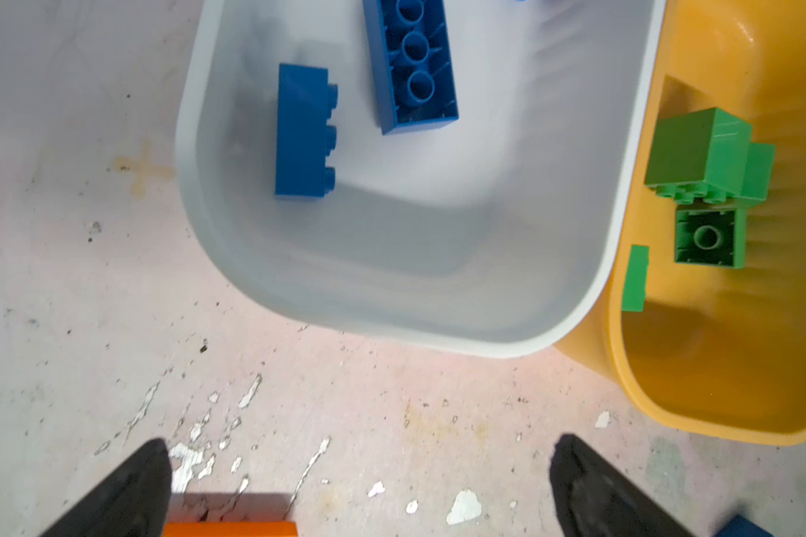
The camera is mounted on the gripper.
Sorting the green brick at <711, 234> and the small blue lego at <306, 94> by pixel x in ascending order, which comes first, the green brick at <711, 234> or the small blue lego at <306, 94>? Answer: the small blue lego
If I put my fingers on the left side of the green brick at <711, 234>, from the camera's view, are they between the green brick at <711, 234> and the small blue lego at <306, 94>? Answer: yes
Applying a synthetic depth-of-field filter focused right near the lens, which would lose more detail, the small blue lego at <306, 94> or the green brick at <711, 234>? Answer: the green brick
